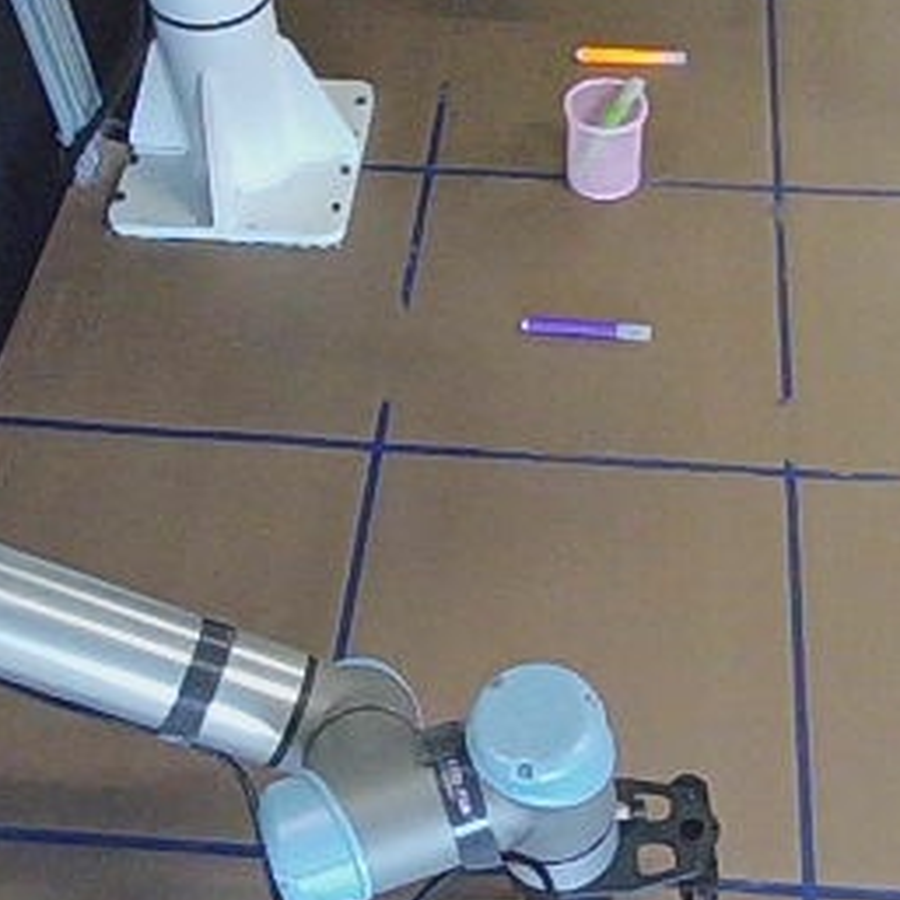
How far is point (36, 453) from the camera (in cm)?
124.9
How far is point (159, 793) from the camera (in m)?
1.054
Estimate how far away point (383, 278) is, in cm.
138.6
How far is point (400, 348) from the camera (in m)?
1.329
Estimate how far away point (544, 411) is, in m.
1.276
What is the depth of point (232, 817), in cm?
103.8
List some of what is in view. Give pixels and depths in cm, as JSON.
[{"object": "orange highlighter pen", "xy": [590, 54], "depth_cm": 159.9}, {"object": "pink mesh pen holder", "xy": [607, 166], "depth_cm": 143.9}, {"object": "purple highlighter pen", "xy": [621, 330], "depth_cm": 133.6}]
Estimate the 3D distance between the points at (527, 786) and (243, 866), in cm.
43.7
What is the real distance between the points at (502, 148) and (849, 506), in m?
0.606
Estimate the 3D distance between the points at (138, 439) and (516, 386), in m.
0.374
